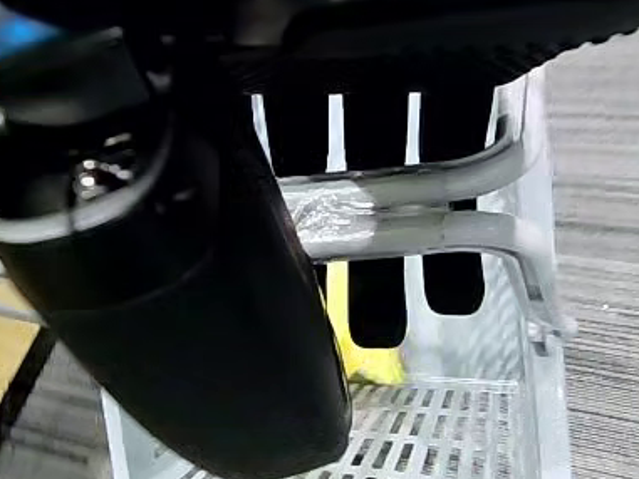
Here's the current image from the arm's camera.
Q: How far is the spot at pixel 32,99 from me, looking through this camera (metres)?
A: ~0.057 m
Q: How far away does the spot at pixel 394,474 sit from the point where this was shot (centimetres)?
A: ~34.5 cm
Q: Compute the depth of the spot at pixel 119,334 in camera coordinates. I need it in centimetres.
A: ~6.4 cm
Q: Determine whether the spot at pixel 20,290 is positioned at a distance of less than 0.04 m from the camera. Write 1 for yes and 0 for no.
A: 0
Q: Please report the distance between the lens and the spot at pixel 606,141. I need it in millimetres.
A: ~809 mm
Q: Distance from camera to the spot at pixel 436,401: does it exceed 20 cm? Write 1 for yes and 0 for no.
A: 1
